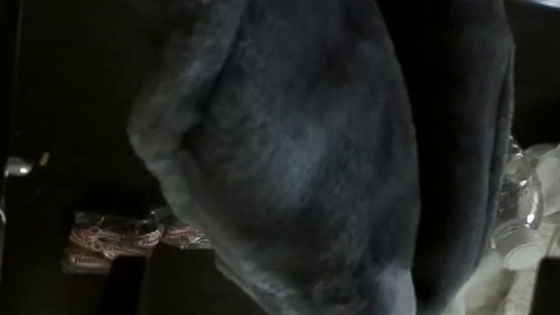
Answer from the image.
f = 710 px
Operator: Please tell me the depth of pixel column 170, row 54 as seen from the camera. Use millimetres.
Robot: Approx. 141 millimetres
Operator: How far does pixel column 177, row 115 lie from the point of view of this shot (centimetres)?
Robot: Approx. 14.6 centimetres
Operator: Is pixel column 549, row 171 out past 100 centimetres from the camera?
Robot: No
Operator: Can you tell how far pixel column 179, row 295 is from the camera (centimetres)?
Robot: Approx. 72.7 centimetres
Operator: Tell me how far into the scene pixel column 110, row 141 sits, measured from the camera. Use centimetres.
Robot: Approx. 56.6 centimetres
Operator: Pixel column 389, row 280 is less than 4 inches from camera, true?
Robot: No
